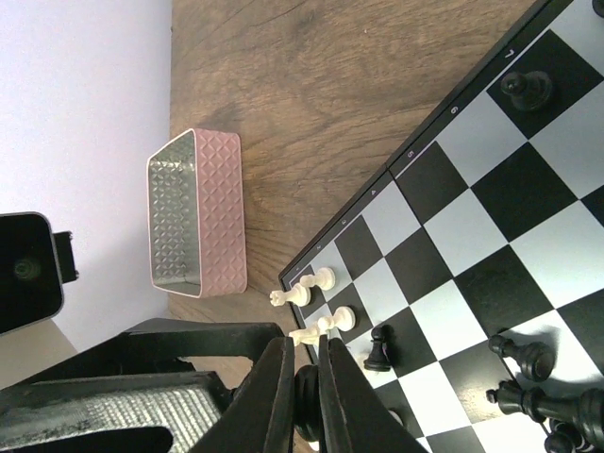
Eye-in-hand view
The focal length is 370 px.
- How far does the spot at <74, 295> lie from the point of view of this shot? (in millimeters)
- Estimated at 562 millimeters.
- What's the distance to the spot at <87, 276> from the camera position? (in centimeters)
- Depth: 57.3 centimeters.
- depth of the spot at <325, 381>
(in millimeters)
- Close to 73 millimeters.
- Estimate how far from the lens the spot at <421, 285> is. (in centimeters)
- Close to 19.9 centimeters.
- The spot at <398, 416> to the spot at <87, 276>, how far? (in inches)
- Just about 21.0 inches.
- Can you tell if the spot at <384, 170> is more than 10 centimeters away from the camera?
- yes
